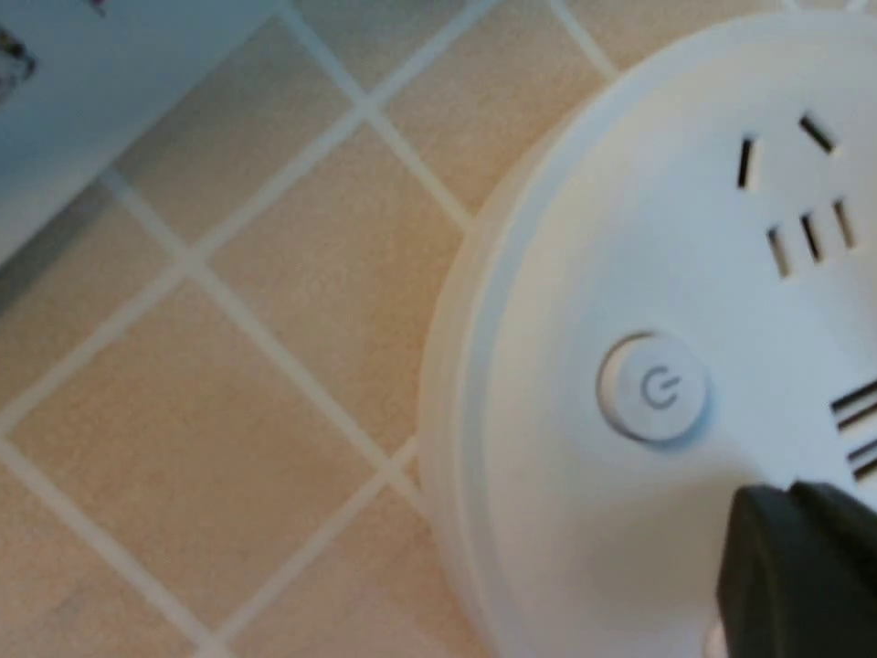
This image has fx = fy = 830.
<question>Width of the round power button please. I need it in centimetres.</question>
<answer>1.6</answer>
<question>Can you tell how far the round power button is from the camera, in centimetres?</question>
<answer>11.8</answer>
